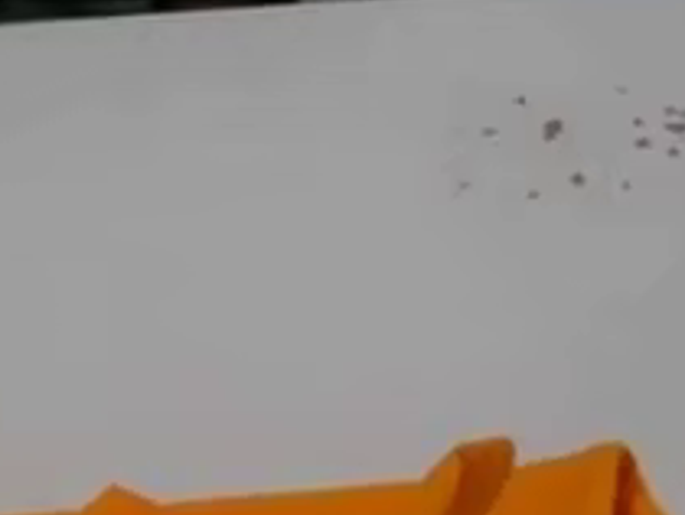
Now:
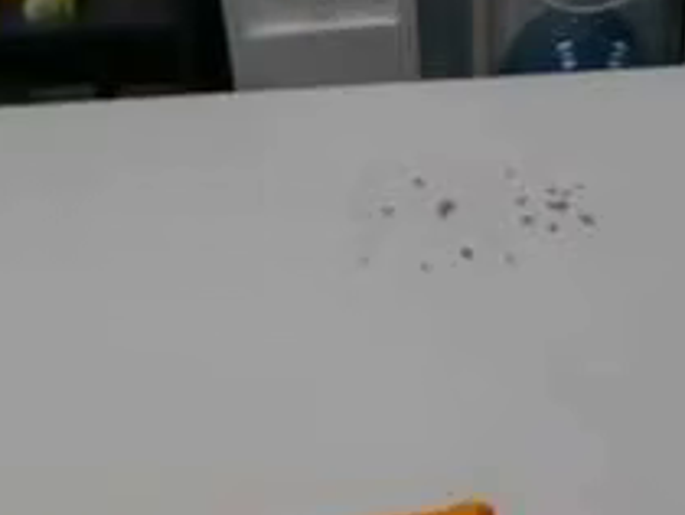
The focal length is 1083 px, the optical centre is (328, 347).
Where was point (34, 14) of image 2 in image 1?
out of view
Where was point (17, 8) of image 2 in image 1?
out of view
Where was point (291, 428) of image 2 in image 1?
[390, 374]
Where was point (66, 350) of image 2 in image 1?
[142, 284]
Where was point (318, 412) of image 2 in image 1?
[418, 356]
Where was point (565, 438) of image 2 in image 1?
out of view
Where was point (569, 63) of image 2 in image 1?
out of view
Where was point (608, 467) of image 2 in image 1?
out of view
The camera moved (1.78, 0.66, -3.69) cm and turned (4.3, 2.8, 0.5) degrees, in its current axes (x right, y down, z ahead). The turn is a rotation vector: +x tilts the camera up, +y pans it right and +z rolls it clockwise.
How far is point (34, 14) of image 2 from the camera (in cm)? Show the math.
In image 1: out of view, so can't triangulate
Depth by eye ~ 175.7 cm
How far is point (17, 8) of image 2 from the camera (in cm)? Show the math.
In image 1: out of view, so can't triangulate
Depth by eye ~ 182.4 cm
